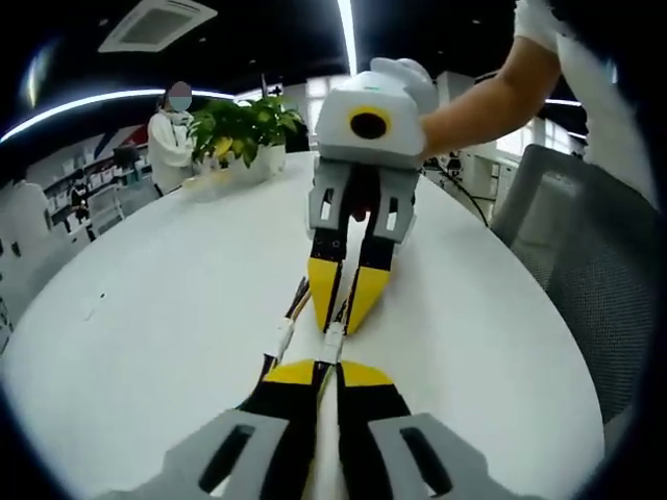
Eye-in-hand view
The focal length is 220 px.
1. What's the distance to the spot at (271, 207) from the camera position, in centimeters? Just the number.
41.8
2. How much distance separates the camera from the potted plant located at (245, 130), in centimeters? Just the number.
51.9
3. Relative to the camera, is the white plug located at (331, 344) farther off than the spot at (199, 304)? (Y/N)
N.
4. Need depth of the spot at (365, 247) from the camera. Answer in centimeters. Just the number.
14.7
